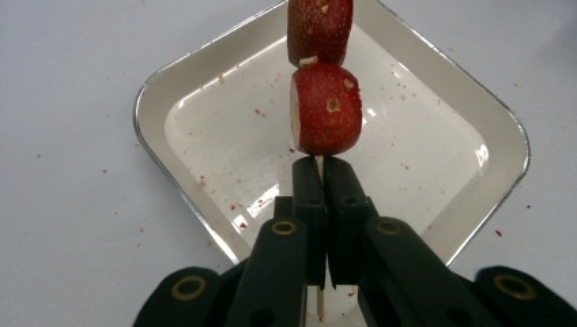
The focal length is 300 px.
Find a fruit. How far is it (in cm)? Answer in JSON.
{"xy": [319, 17], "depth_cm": 8.9}
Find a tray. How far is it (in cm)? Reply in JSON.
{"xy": [437, 157], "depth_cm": 15.5}
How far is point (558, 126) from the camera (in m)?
0.173
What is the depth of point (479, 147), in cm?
15.9
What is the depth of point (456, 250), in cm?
12.2
